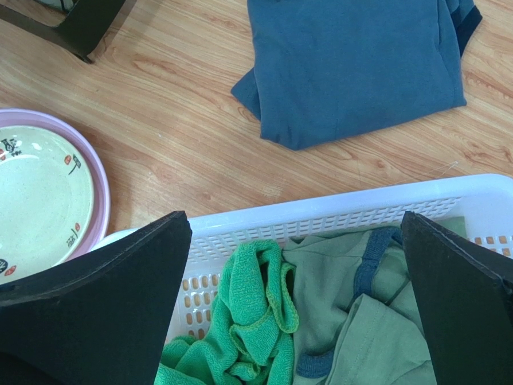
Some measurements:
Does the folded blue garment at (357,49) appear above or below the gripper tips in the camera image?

Above

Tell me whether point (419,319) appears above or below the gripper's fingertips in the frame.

Below

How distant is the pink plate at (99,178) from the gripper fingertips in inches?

11.3

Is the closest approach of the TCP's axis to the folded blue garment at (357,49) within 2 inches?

No

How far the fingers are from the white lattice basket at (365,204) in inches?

5.4

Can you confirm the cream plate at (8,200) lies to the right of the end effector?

No

